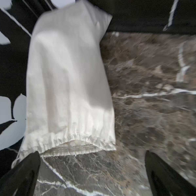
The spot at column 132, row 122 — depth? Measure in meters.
roughly 0.21 meters
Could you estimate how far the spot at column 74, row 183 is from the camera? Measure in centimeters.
roughly 22 centimeters
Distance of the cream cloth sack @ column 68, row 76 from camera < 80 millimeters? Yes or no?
no
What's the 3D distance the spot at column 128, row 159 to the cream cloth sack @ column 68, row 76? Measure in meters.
roughly 0.18 meters
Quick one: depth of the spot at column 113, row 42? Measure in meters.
roughly 0.25 meters
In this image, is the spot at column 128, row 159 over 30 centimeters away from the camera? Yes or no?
no
